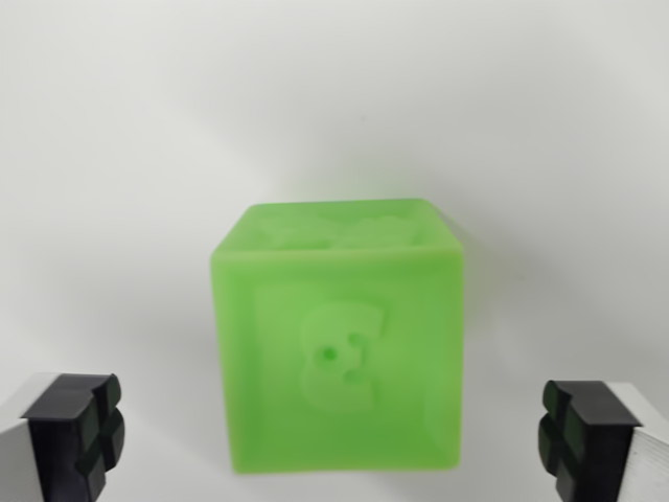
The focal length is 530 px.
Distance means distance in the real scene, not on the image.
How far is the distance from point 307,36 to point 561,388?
0.368ft

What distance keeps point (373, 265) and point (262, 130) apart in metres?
0.06

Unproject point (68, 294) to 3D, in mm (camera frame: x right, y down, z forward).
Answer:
(-88, 13, 172)

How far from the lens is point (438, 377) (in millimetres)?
120

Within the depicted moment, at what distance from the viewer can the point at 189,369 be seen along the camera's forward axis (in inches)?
7.03

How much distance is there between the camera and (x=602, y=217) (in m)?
0.16

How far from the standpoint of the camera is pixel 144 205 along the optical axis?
164mm

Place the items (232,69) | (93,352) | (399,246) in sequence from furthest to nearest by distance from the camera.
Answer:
(93,352), (232,69), (399,246)

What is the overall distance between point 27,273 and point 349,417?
11.6 centimetres

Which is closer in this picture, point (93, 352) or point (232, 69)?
point (232, 69)

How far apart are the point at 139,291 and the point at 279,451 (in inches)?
3.00

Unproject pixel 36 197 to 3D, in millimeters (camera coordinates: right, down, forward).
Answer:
(-94, -17, 163)

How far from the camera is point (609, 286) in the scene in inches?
6.67

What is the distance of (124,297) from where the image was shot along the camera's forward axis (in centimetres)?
17.2

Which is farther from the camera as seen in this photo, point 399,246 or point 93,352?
point 93,352

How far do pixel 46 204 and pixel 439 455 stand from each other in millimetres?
135

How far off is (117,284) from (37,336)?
0.03 meters

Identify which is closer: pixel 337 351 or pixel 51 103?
pixel 337 351

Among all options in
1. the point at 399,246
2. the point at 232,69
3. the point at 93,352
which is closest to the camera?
the point at 399,246

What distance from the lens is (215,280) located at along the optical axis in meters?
0.12

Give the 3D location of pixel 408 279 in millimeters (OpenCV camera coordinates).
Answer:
(14, 6, 116)

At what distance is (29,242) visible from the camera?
167 mm

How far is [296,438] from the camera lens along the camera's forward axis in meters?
0.12
